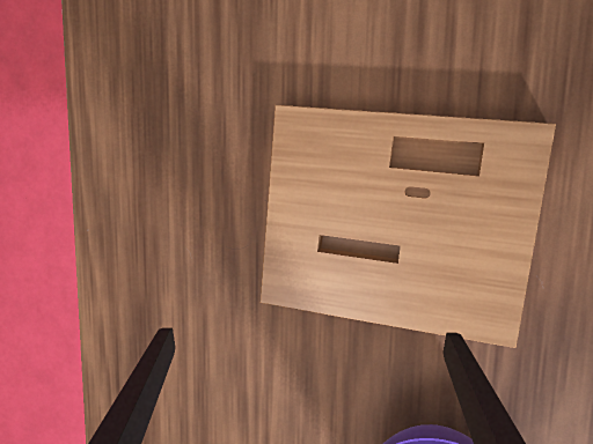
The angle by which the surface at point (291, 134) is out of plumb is 90°.
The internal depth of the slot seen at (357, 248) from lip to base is 1.2 centimetres.
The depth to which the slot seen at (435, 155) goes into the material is 1.0 centimetres.
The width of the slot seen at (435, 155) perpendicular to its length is 1.9 centimetres.
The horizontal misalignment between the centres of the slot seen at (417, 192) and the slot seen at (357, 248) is 4.9 centimetres.
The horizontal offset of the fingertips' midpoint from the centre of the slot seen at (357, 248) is 1.3 centimetres.
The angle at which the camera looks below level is 73°.
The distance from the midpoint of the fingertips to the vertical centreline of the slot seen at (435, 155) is 5.8 centimetres.
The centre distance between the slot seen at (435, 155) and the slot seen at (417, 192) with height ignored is 2.3 centimetres.
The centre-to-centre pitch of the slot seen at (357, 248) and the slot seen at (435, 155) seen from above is 7.1 centimetres.
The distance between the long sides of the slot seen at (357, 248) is 1.1 centimetres.
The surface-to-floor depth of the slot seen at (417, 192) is 0.4 centimetres.
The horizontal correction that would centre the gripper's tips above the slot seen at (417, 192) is 3.6 centimetres.
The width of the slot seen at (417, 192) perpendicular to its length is 0.6 centimetres.
